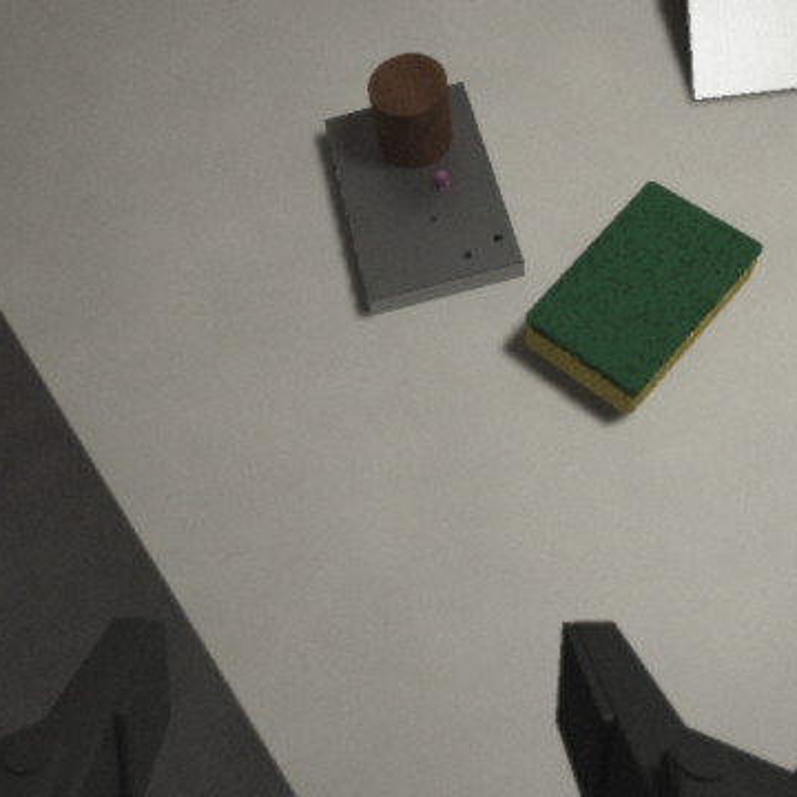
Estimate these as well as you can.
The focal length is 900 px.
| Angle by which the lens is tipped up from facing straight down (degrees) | 24 |
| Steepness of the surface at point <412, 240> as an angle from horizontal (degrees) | 0 |
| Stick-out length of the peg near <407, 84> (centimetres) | 4.5 |
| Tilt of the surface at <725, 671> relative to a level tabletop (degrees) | 0 |
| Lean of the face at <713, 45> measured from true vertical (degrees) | 64 |
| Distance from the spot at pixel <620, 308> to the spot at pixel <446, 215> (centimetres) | 11.4 |
